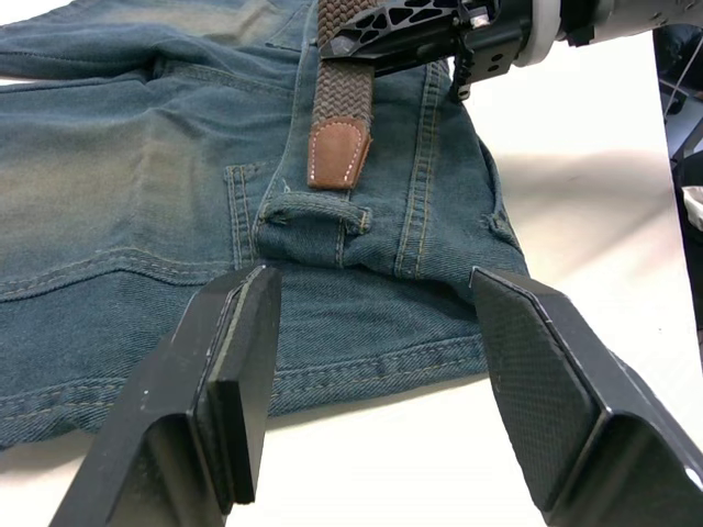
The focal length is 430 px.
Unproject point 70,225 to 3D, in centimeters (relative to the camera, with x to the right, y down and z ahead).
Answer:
(-14.1, -1.9, 21.7)

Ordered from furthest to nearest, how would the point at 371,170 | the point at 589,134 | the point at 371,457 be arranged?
the point at 589,134 > the point at 371,170 > the point at 371,457

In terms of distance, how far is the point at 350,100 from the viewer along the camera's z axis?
0.744 ft

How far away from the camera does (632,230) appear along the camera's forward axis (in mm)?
255

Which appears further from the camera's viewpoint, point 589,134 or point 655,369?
point 589,134

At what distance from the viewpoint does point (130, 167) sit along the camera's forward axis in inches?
9.88

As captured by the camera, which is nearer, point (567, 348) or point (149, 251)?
point (567, 348)

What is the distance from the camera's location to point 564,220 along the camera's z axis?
0.257 meters

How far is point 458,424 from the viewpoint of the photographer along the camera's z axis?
0.550 ft

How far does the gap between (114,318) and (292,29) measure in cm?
30.5

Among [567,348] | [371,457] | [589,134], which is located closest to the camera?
[567,348]

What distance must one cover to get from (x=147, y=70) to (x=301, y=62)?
0.115 m

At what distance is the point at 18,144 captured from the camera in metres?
0.258

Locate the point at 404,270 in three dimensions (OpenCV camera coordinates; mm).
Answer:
(24, 3, 194)

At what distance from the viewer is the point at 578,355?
0.063m

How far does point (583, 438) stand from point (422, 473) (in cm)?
10.9

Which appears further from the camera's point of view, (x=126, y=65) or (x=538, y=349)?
(x=126, y=65)

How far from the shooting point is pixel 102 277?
0.631 feet

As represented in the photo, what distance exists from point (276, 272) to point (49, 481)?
0.122m

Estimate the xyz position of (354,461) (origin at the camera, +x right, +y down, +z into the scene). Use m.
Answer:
(0.001, 0.072, 0.156)

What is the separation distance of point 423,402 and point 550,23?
193 millimetres

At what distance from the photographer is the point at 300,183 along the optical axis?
0.731 ft

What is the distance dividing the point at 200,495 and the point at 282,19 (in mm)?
415
